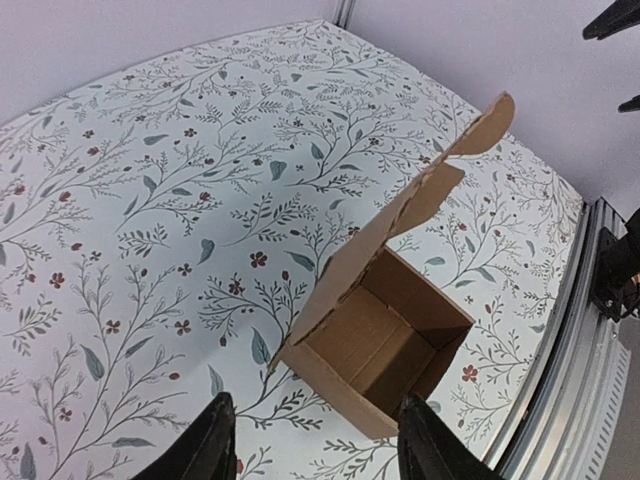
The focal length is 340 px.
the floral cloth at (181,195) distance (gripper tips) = 0.298m
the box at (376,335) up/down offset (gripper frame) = 0.114m down
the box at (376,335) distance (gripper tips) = 0.206m
